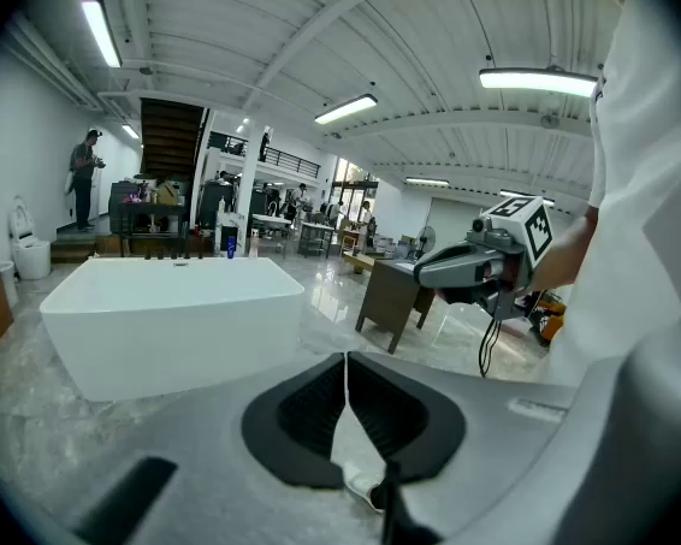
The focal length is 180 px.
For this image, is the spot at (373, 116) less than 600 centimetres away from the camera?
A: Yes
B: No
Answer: A
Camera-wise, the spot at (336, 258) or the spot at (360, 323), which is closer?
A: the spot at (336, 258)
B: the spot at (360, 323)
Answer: B
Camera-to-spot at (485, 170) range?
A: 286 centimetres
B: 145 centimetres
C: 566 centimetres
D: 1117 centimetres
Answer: A
